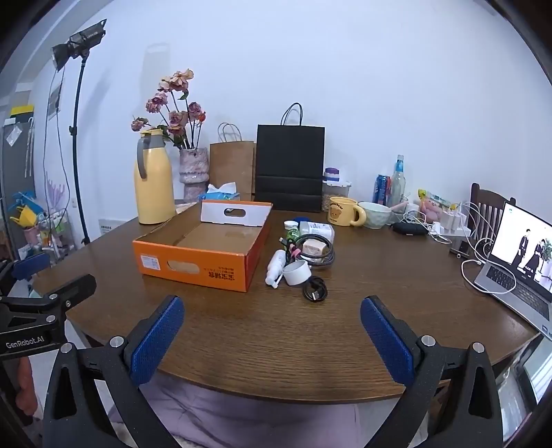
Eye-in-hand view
Input: I'm about to grab the white tape roll at pixel (297, 271). How wide is it? Round it. Reply in plain English.
Output: Best guess: 2in.
Input: Which is nearer in depth, the bowl or the white tape roll at pixel (297, 271)? Reply in plain English.
Output: That would be the white tape roll.
Input: i need the depth for the orange cardboard box
Round it. Reply in plain English.
Output: Depth: 23in.
Input: What's the distance between the orange cardboard box at pixel (225, 227) and the white tape roll at pixel (297, 271)? Round it. Reply in plain English.
Output: Looks like 13in.
